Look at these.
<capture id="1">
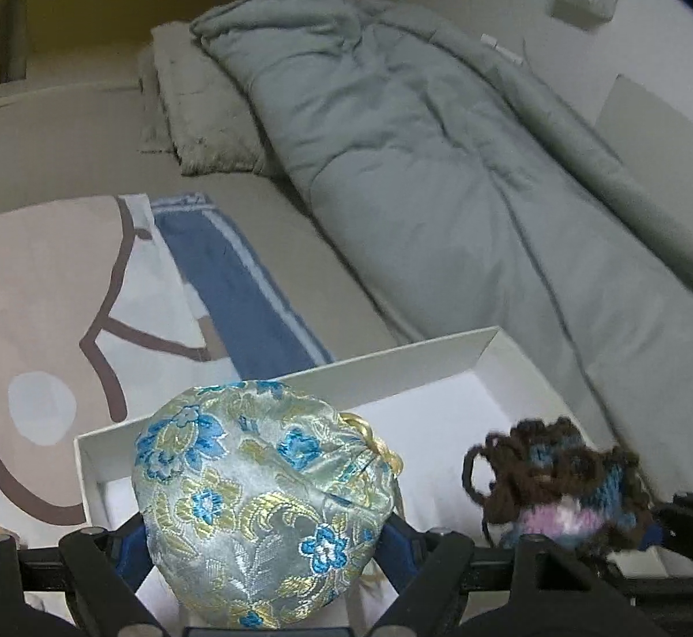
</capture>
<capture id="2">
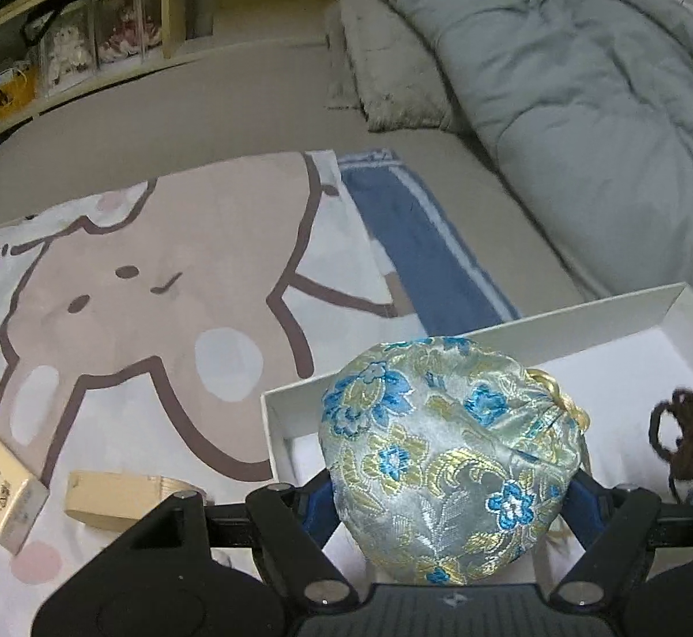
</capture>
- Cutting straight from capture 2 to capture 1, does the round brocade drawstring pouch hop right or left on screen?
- left
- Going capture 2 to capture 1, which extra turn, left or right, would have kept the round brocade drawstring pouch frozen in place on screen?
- left
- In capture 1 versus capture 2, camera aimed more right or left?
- right
